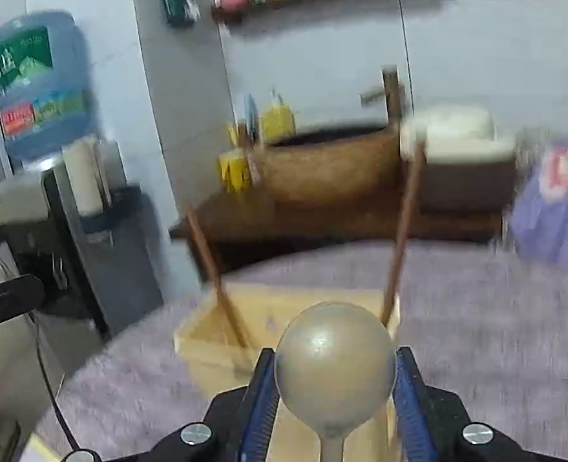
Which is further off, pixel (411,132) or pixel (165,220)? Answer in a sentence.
Pixel (165,220) is further.
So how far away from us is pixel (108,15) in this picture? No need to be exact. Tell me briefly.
About 35 inches from the camera.
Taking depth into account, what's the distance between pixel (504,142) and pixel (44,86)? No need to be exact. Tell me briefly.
Best guess: 42 inches.
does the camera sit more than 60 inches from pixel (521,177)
No
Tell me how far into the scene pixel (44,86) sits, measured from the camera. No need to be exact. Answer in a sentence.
It's about 33 inches away.
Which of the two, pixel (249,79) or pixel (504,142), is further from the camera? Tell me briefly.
Pixel (249,79), I'd say.
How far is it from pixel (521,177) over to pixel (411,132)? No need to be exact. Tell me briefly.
Estimated: 10 inches.
